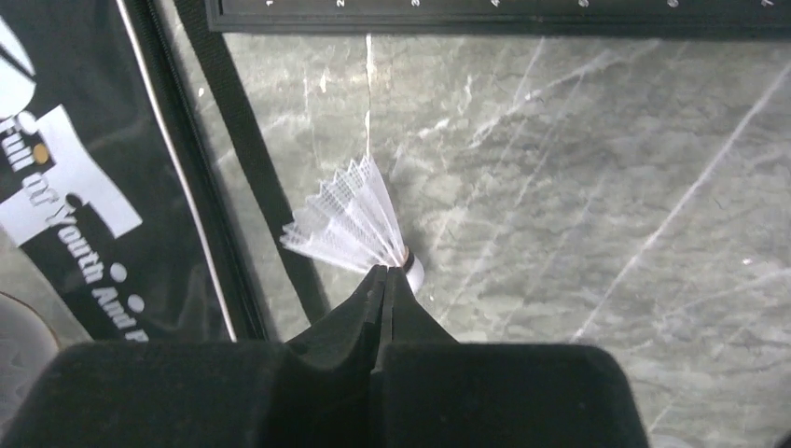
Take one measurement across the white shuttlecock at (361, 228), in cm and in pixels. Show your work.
Actual size ≈ 6.2 cm
Opposite edges: (348, 269), (380, 174)
Size in pixels = √((380 − 348)² + (269 − 174)²) = 100 px
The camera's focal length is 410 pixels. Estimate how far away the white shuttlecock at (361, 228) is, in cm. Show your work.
Distance from the camera = focal length × actual size ÷ size in pixels = 410 × 6.2 ÷ 100 = 25.4 cm
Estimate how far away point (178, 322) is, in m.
0.277
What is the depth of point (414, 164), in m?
0.228
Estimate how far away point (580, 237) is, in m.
0.227
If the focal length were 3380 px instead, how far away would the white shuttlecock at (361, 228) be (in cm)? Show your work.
Distance from the camera = focal length × actual size ÷ size in pixels = 3380 × 6.2 ÷ 100 = 209.6 cm
